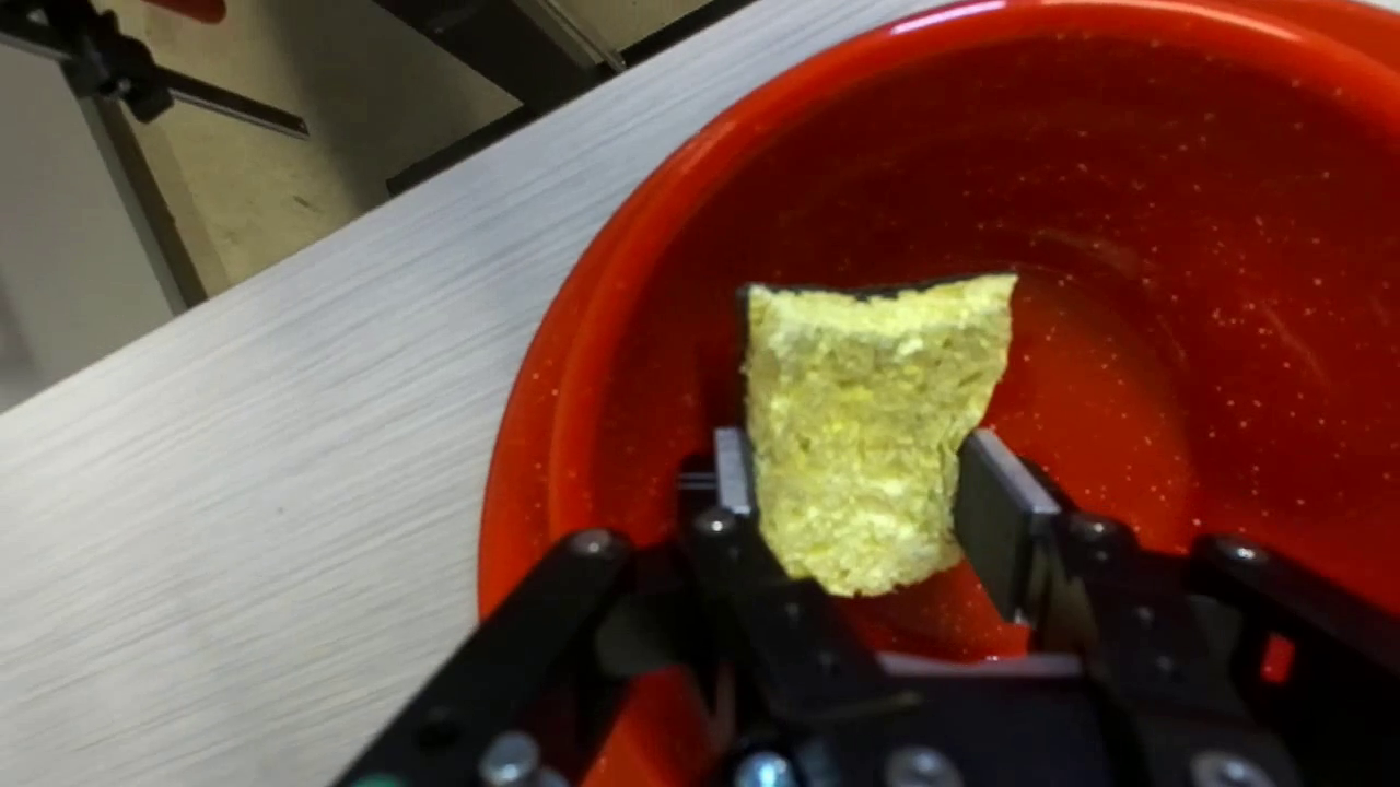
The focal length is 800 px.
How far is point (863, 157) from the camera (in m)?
0.159
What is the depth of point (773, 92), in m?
0.147
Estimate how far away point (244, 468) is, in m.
0.218
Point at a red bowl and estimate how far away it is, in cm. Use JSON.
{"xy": [1134, 149], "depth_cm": 15.2}
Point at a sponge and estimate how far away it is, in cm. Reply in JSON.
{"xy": [872, 367], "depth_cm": 15.0}
